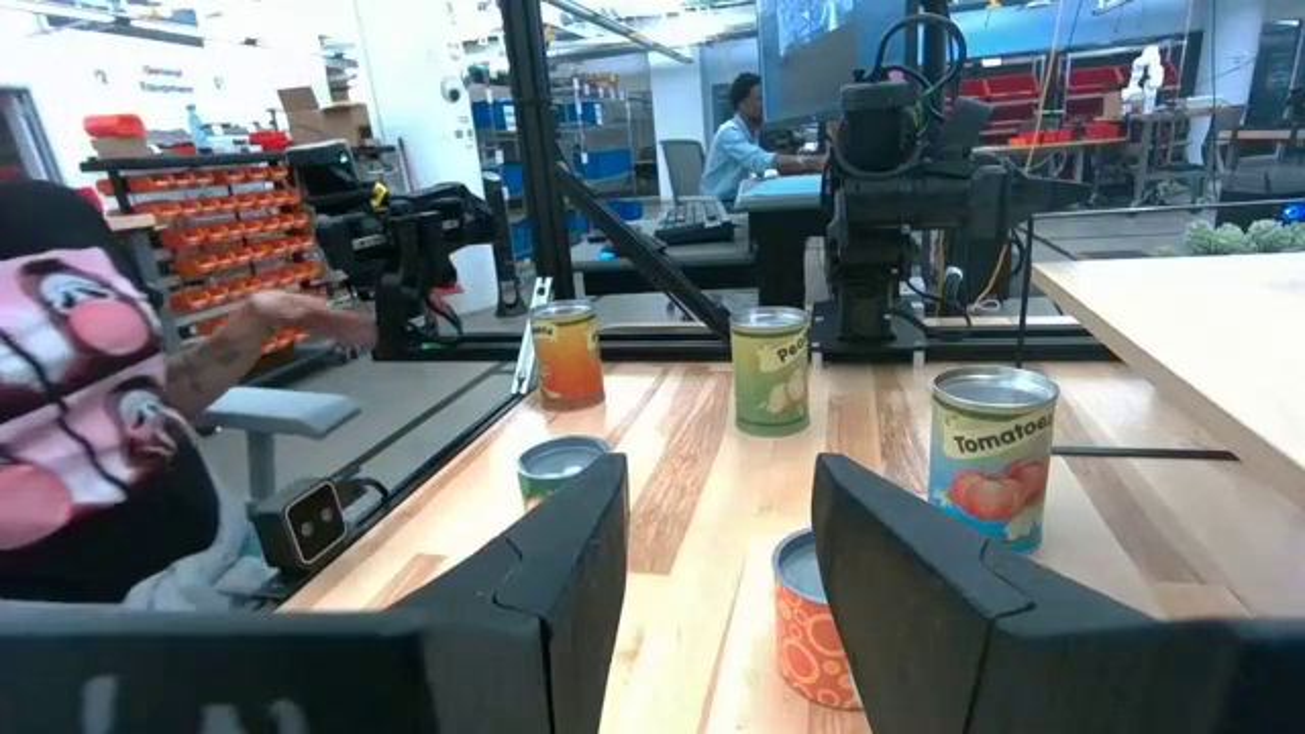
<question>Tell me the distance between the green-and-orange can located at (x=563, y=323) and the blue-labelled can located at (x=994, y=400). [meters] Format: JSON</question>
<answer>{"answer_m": 0.403}</answer>
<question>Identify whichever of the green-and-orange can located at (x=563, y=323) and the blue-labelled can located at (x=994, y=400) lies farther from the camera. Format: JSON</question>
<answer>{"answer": "green-and-orange can"}</answer>
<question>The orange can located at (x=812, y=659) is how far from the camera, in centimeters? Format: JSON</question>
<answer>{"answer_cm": 29.7}</answer>
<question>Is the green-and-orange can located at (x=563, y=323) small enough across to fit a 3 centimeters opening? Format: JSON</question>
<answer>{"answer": false}</answer>
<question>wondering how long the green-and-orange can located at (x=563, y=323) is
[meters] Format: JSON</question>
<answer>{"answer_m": 0.108}</answer>
